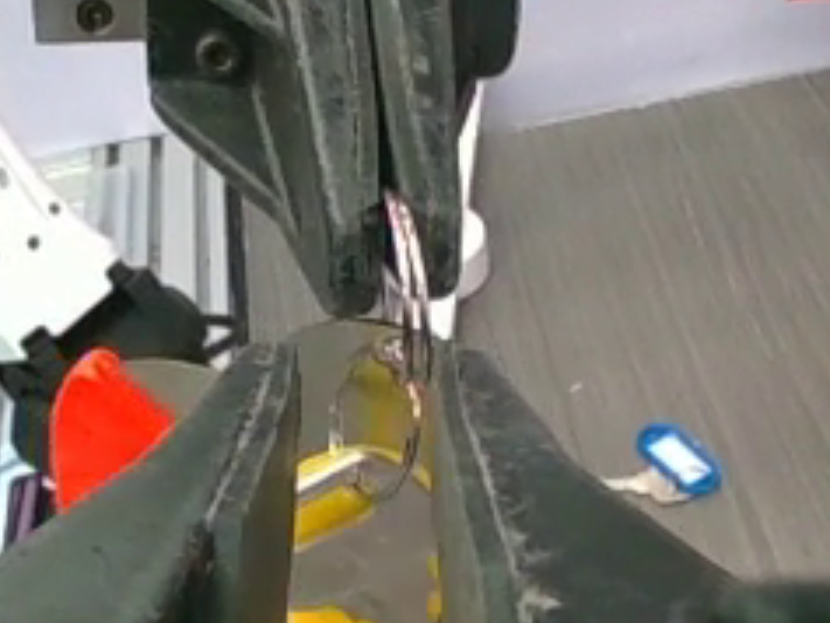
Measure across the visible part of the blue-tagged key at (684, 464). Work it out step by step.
Physical size ~ 4.4 cm
Edges: (647, 427), (712, 491)
Size in pixels = sqrt((712 - 647)**2 + (491 - 427)**2) = 91 px
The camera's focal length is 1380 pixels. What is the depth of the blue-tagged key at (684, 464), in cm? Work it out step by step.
Depth = focal length * physical size / size in pixels = 1380 * 4.4 / 91 = 66.7 cm
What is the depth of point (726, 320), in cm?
72.4
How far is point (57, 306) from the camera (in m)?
0.574
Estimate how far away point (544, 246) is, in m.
0.790
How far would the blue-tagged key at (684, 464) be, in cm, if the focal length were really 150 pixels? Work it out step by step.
Depth = focal length * physical size / size in pixels = 150 * 4.4 / 91 = 7.3 cm
